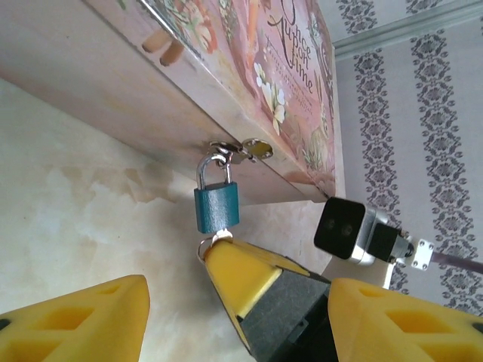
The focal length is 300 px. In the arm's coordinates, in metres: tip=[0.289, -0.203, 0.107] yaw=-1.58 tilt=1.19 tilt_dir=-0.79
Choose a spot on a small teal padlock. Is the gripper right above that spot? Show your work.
Small teal padlock: pixel (216, 199)
Where the gripper would land: (67, 280)
Offset right in the image ≈ 0.043 m
Offset up in the image ≈ 0.041 m
Image right, in the arm's axes = (cos(yaw), sin(yaw)) = (cos(-1.58), sin(-1.58)) = (-0.009, -1.000)
Image up, in the arm's axes = (-sin(yaw), cos(yaw)) = (1.000, -0.009)
Move = offset right × image right + offset up × image up = 0.043 × (-0.009, -1.000) + 0.041 × (1.000, -0.009) = (0.041, -0.043) m
Goal = tip + move = (0.289, -0.203) + (0.041, -0.043) = (0.330, -0.246) m
Length of the move = √(0.041² + (-0.043)²) = 0.059 m
Lined up (within 0.02 m)? 0.059 ≥ 0.02, so no
